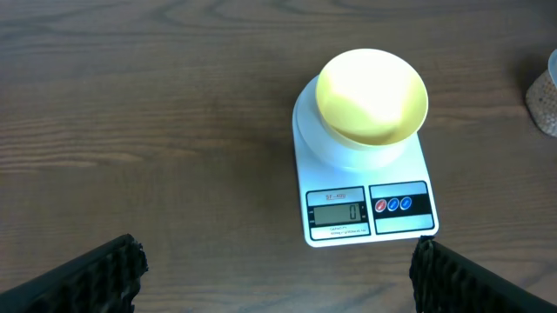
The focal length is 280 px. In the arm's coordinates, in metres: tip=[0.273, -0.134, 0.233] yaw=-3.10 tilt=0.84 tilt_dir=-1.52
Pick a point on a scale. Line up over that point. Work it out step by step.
Scale: at (368, 203)
Where the gripper would land: (281, 266)
Error right in the picture ~ 0.099 m
Error up in the picture ~ 0.067 m
Picture right, in the arm's axes = (cos(yaw), sin(yaw)) = (cos(-3.10), sin(-3.10)) = (-0.999, -0.042)
Picture up, in the arm's axes = (-sin(yaw), cos(yaw)) = (0.042, -0.999)
Move = error right * picture right + error up * picture up = 0.099 * (-0.999, -0.042) + 0.067 * (0.042, -0.999) = (-0.096, -0.071) m
Target = tip + move = (0.273, -0.134) + (-0.096, -0.071) = (0.177, -0.205) m
Distance to move = sqrt((-0.096)**2 + (-0.071)**2) = 0.119 m
Lined up to begin with (within 0.02 m)? 0.119 >= 0.02, so no
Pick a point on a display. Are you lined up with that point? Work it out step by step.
Display: at (343, 213)
Where the gripper would land: (281, 266)
Error right in the picture ~ 0.069 m
Error up in the picture ~ 0.056 m
Picture right, in the arm's axes = (cos(yaw), sin(yaw)) = (cos(-3.10), sin(-3.10)) = (-0.999, -0.042)
Picture up, in the arm's axes = (-sin(yaw), cos(yaw)) = (0.042, -0.999)
Move = error right * picture right + error up * picture up = 0.069 * (-0.999, -0.042) + 0.056 * (0.042, -0.999) = (-0.067, -0.059) m
Target = tip + move = (0.273, -0.134) + (-0.067, -0.059) = (0.206, -0.193) m
Distance to move = sqrt((-0.067)**2 + (-0.059)**2) = 0.089 m
Lined up (within 0.02 m)? 0.089 >= 0.02, so no
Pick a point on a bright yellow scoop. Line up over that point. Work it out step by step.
Bright yellow scoop: at (370, 90)
Where the gripper would land: (281, 266)
Error right in the picture ~ 0.104 m
Error up in the picture ~ 0.198 m
Picture right, in the arm's axes = (cos(yaw), sin(yaw)) = (cos(-3.10), sin(-3.10)) = (-0.999, -0.042)
Picture up, in the arm's axes = (-sin(yaw), cos(yaw)) = (0.042, -0.999)
Move = error right * picture right + error up * picture up = 0.104 * (-0.999, -0.042) + 0.198 * (0.042, -0.999) = (-0.096, -0.202) m
Target = tip + move = (0.273, -0.134) + (-0.096, -0.202) = (0.177, -0.336) m
Distance to move = sqrt((-0.096)**2 + (-0.202)**2) = 0.224 m
Lined up to begin with (within 0.02 m)? 0.224 >= 0.02, so no
